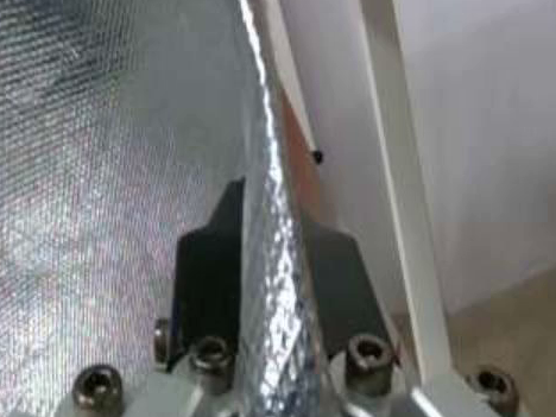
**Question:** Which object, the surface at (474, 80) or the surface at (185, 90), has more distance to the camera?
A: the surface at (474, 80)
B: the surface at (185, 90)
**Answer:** A

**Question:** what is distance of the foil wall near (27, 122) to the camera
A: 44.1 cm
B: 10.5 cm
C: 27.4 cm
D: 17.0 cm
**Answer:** D

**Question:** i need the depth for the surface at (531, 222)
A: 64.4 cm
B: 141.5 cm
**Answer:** B

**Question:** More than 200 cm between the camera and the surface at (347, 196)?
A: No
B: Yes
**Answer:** A

